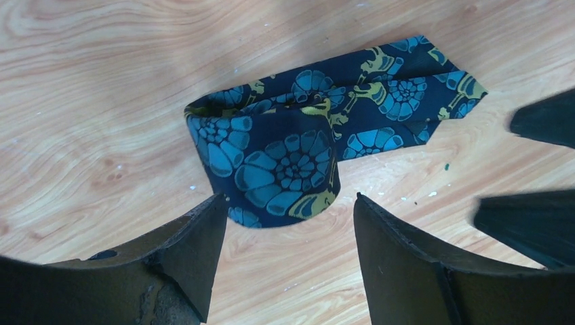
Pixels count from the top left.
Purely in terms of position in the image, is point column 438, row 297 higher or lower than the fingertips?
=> Lower.
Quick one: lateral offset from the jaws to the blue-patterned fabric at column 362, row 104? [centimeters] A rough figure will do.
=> 5 cm right.
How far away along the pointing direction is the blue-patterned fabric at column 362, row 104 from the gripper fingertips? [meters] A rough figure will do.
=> Roughly 0.08 m.
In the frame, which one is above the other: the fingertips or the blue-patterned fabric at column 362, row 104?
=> The blue-patterned fabric at column 362, row 104.
